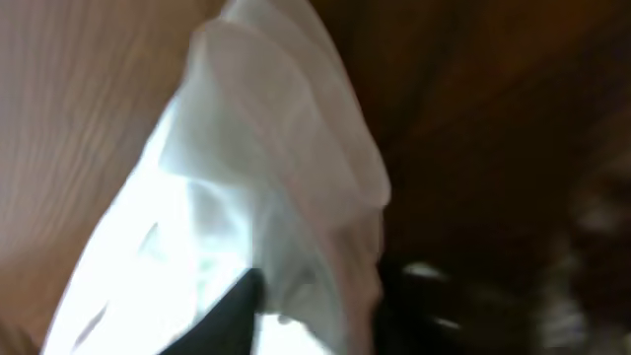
(1) Kindly provide the distance between point (298, 104) and point (232, 339). I need it in centimeters. No need to be exact.
Solution: 6 cm.
(2) Kindly provide the distance between point (76, 163) and point (15, 217). I need it in centimeters. No need to be exact.
Solution: 13 cm.
(3) Kindly provide the distance between point (353, 210) and point (463, 227). I need it in centimeters. No need to be exact.
Solution: 3 cm.
(4) What's the depth to point (15, 217), in centimeters? No need to be exact.
Solution: 24 cm.
(5) Which is the more faraway one, point (232, 339) or point (76, 163)?
Solution: Point (76, 163).
(6) Find the depth of point (298, 104). I need it in centimeters. No need to be exact.
Solution: 8 cm.
